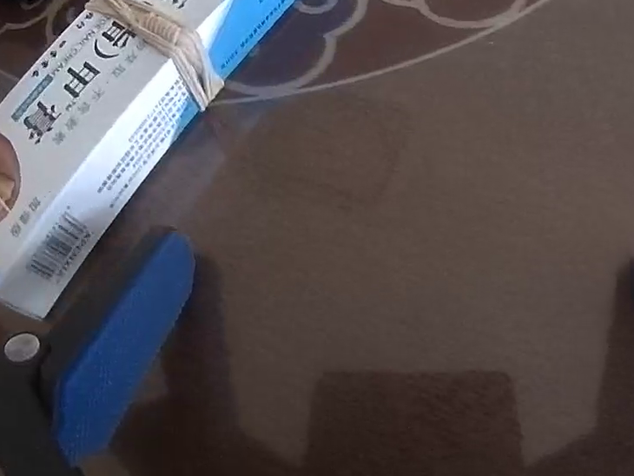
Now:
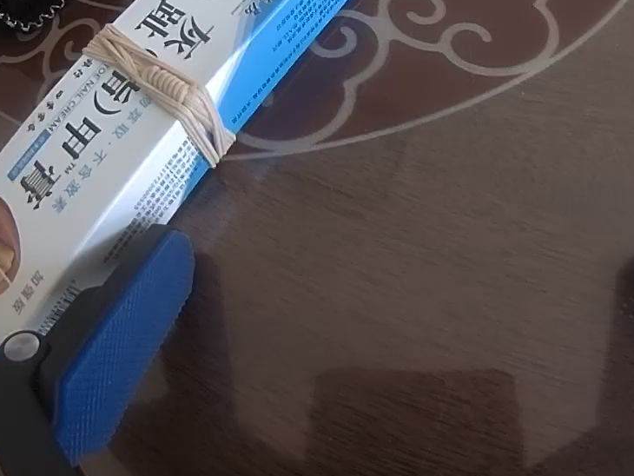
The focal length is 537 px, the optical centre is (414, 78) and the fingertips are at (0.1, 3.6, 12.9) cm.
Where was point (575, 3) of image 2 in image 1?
out of view
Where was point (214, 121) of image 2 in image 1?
[204, 64]
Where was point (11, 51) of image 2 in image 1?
[16, 19]
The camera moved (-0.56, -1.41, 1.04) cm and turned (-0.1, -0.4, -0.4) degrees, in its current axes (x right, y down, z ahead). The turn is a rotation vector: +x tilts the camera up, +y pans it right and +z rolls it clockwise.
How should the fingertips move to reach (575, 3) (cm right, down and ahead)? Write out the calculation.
Match in image 1: out of view, so can't triangulate
Estimated depth ≈ 16.0 cm
Right of the camera ≈ 5.0 cm
Down from the camera ≈ -2.3 cm
From the fingertips = (right, down, depth) - fingertips = (5.0, -2.3, 16.0) - (0.1, 3.6, 12.9) = (4.9, -5.9, 3.1) cm
Between the fingers? no
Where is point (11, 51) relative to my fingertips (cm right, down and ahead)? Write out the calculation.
Match in image 1: (16, 19)
Lens distortion: too large to triangulate
Estimated depth ≈ 14.9 cm
Right of the camera ≈ -14.2 cm
Down from the camera ≈ -0.9 cm
From the fingertips = (right, down, depth) - fingertips = (-14.2, -0.9, 14.9) - (0.1, 3.6, 12.9) = (-14.3, -4.5, 2.0) cm
Between the fingers? no
